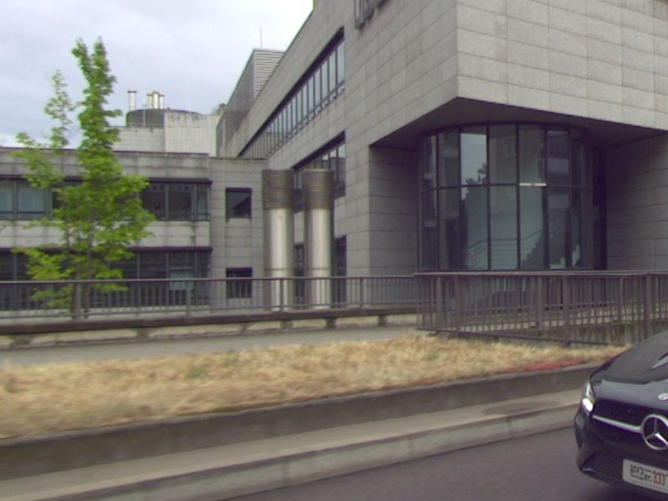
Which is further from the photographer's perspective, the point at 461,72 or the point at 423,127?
the point at 423,127

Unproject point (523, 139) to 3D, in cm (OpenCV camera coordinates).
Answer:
(549, -311, 2364)

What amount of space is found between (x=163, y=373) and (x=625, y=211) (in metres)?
20.9

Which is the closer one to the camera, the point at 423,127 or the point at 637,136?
the point at 423,127

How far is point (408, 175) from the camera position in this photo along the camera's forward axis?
1092 inches

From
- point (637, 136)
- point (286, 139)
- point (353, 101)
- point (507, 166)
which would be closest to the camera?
point (507, 166)

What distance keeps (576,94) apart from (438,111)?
144 inches

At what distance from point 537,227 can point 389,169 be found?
5752 mm

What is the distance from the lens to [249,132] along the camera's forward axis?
58951 mm

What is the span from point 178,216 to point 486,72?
36062mm

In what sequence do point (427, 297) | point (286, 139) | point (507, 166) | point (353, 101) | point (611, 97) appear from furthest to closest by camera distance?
point (286, 139)
point (353, 101)
point (507, 166)
point (611, 97)
point (427, 297)

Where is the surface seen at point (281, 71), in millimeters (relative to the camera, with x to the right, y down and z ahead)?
(-2687, -9165, 44914)

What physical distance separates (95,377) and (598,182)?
22830 mm

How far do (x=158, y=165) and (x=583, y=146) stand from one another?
1156 inches

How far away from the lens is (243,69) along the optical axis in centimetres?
6266

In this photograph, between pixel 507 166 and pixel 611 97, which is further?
pixel 507 166

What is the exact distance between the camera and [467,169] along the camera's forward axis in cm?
2437

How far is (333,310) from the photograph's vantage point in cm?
1791

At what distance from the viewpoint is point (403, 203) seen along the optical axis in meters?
27.6

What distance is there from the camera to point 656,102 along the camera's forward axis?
2293 cm

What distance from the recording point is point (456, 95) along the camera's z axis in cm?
1906

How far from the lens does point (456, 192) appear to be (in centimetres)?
2519

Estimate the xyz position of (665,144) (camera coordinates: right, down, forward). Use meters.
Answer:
(10.01, -3.08, 24.11)
